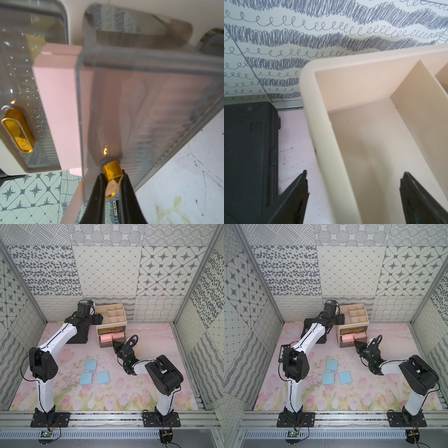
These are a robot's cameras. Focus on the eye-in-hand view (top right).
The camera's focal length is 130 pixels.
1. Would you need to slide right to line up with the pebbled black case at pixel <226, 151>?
nope
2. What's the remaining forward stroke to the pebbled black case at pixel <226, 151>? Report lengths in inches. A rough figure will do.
4
